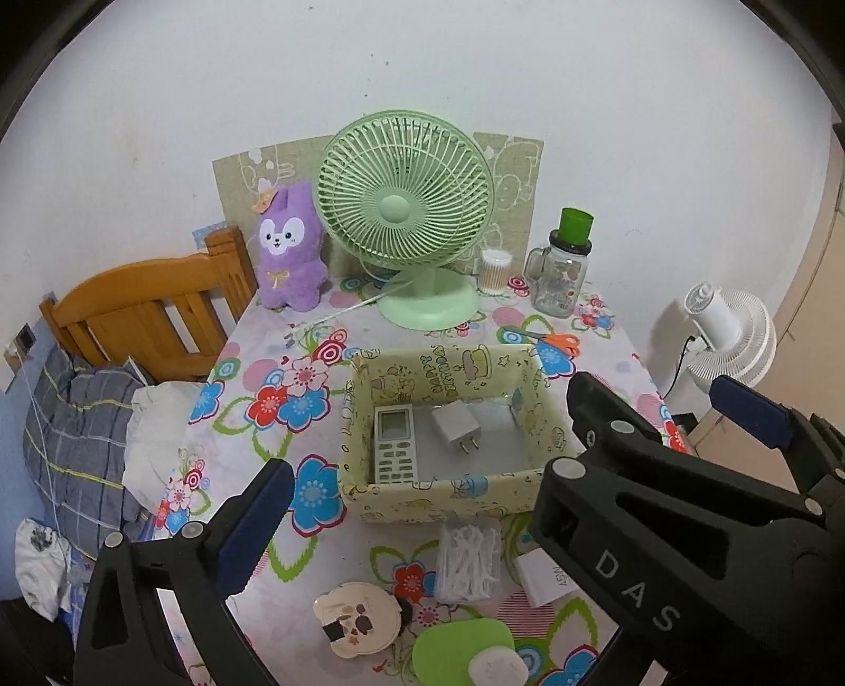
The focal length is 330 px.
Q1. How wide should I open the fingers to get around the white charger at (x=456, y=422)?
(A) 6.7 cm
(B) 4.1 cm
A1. (B)

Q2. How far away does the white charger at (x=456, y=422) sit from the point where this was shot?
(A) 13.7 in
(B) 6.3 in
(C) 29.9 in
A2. (A)

